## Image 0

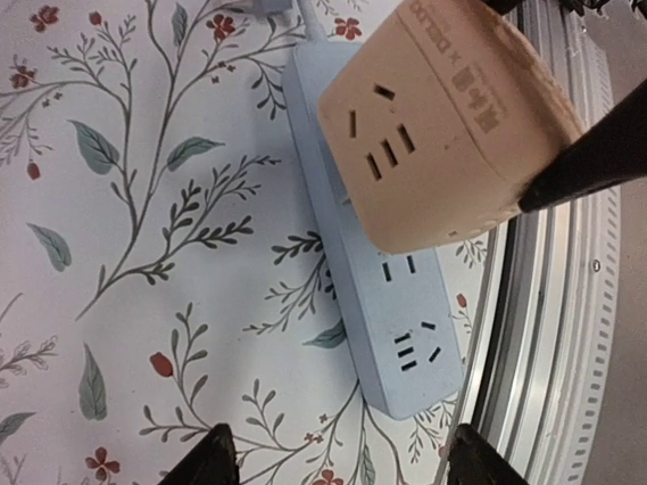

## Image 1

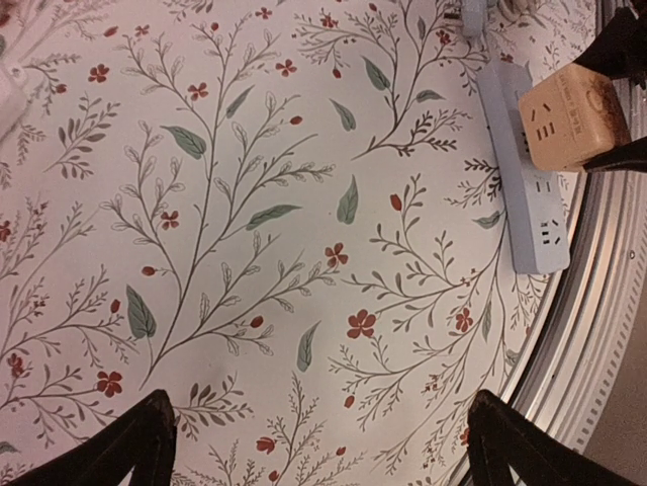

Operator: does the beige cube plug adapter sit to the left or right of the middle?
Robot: right
